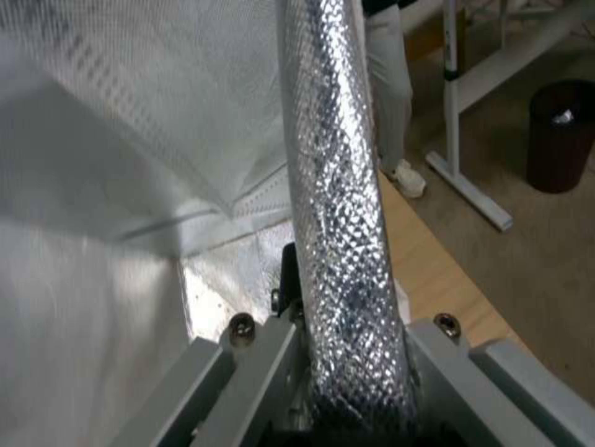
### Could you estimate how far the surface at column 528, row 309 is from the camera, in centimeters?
approximately 100.3 centimeters

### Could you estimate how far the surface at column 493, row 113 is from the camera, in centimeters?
approximately 156.1 centimeters

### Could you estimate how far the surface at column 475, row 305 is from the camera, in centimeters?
approximately 36.9 centimeters

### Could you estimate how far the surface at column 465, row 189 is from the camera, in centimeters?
approximately 132.3 centimeters

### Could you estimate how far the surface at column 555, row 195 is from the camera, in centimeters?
approximately 118.1 centimeters

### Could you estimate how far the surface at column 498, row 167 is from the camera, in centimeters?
approximately 136.3 centimeters

